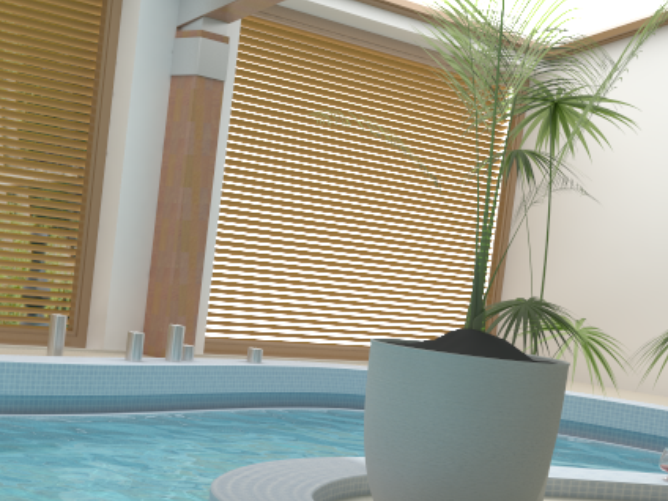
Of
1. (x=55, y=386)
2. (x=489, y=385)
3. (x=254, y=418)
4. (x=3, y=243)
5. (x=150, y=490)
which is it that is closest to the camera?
(x=489, y=385)

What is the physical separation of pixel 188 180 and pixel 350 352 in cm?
304

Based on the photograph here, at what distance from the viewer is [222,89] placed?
11.0 meters

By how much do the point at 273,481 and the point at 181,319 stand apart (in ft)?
19.6

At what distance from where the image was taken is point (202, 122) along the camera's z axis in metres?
10.9

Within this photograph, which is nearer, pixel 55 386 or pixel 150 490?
pixel 150 490

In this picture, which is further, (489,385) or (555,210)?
(555,210)

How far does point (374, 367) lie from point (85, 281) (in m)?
6.55

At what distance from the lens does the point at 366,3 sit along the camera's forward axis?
41.2ft

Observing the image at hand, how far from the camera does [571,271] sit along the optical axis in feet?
46.7

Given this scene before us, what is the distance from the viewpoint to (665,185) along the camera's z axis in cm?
1364

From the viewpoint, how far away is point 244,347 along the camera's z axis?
12126 millimetres

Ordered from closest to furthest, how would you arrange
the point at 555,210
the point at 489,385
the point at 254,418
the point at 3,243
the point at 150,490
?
the point at 489,385
the point at 150,490
the point at 254,418
the point at 3,243
the point at 555,210

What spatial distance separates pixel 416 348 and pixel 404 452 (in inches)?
13.3

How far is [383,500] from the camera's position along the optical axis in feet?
15.0

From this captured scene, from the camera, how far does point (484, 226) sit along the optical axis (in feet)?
15.3

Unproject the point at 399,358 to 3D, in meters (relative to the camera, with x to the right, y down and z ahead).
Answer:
(0.21, 0.35, 4.48)

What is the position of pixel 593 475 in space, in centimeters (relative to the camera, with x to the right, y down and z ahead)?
(116, 101, 629)

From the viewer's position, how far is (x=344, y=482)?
17.3 ft

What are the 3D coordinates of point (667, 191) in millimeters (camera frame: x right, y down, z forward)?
(3141, -542, 13624)

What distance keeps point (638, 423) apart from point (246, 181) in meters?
3.95

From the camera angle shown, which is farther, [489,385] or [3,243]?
[3,243]

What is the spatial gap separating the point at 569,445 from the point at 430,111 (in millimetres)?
4608
